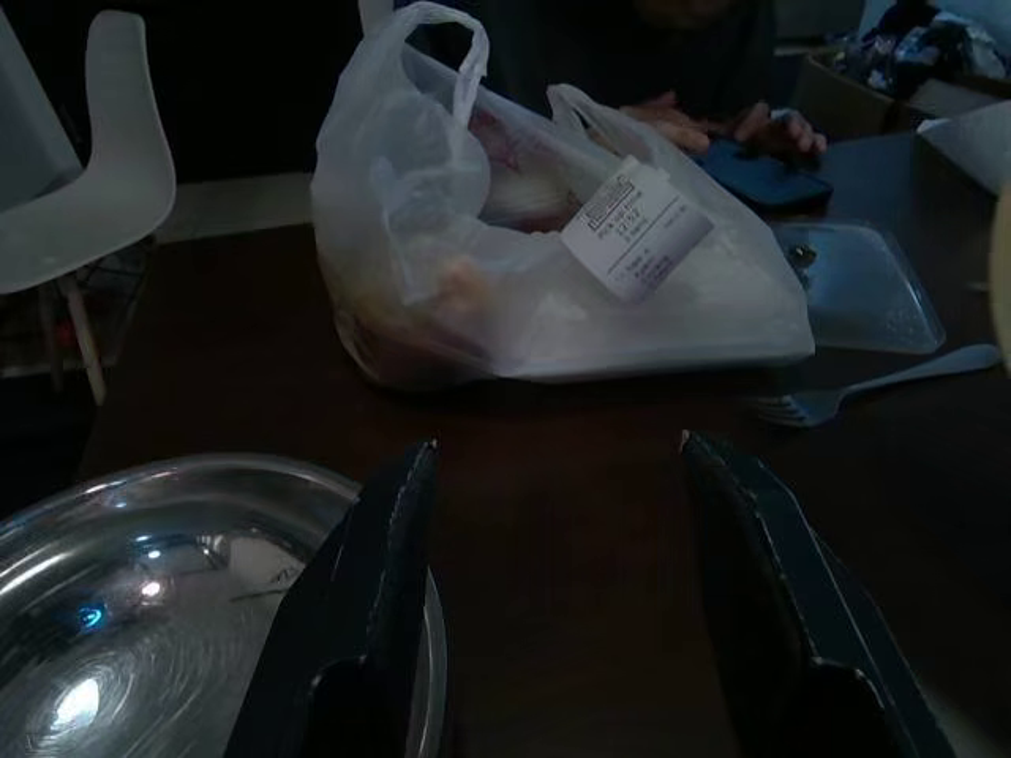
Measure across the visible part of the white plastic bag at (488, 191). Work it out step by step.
Actual span ≈ 21.5 cm
Endpoints: (313, 208), (699, 171)
Span in pixels = √((699 − 313)² + (208 − 171)²) = 388 px
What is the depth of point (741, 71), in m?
0.775
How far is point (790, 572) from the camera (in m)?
0.072
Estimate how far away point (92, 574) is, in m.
0.210
